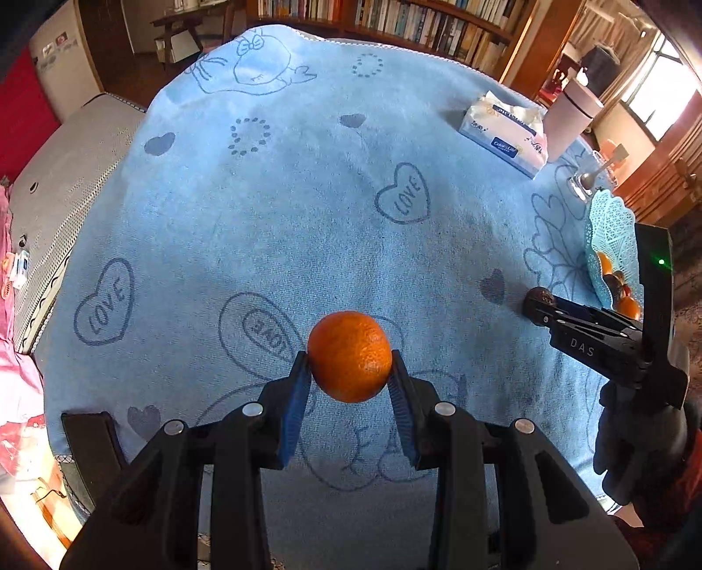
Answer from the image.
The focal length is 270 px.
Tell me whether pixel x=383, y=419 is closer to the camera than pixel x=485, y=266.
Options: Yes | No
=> Yes
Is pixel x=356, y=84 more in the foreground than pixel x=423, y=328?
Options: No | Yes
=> No
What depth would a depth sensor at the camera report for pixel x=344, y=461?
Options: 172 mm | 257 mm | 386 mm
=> 172 mm
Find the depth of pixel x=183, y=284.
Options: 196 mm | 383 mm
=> 196 mm
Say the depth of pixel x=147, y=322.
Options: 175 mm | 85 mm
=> 175 mm
